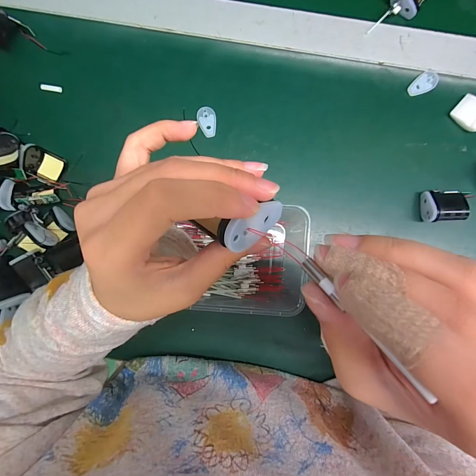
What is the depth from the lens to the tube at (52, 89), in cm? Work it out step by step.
Opposite edges: (39, 87), (62, 90)
Real size parallel to the image plane ~ 2.8 cm
Apparent size = sqrt((62 - 39)**2 + (90 - 87)**2) = 23 px
Focal length ~ 270 px
Distance from the camera = focal length * real size / apparent size = 270 * 2.8 / 23 = 32.9 cm
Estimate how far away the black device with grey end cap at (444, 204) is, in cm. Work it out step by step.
Opposite edges: (418, 207), (469, 203)
Real size parallel to the image plane ~ 6.0 cm
Apparent size = sqrt((469 - 418)**2 + (207 - 203)**2) = 51 px
Distance from the camera = focal length * real size / apparent size = 270 * 6.0 / 51 = 31.8 cm
